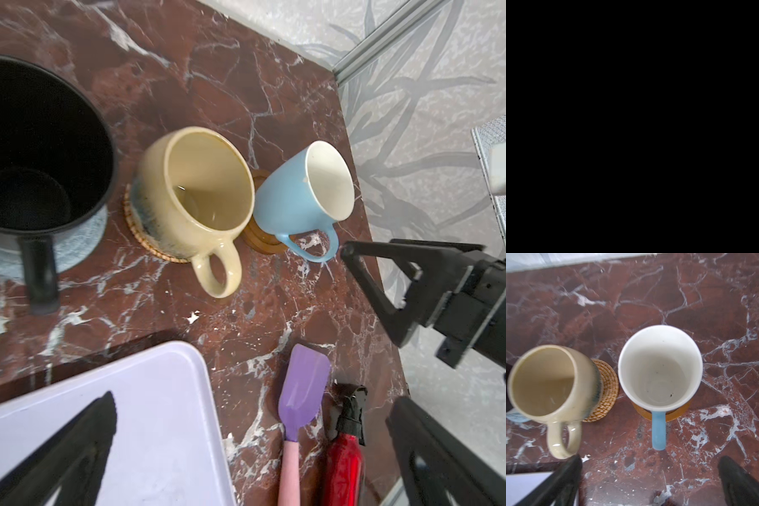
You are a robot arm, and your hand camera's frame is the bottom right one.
Which one is closer up, the brown wooden coaster located at <678, 414> or pixel <562, 406>?
pixel <562, 406>

Tell me how far it is between the brown wooden coaster located at <678, 414> and pixel <557, 330>. Answer in millimetres. Digits only.
290

Can you tell if pixel <557, 330> is more than 800 millimetres away from the camera?
no

Work out which of pixel <512, 319> and pixel <596, 490> is closer to the camera.
pixel <596, 490>

Give me the range from the camera to pixel <644, 339>. Answer in millimetres. Digits only.
159

Is pixel <576, 273> nearer the camera than pixel <599, 430>, or is it the reverse?
pixel <599, 430>

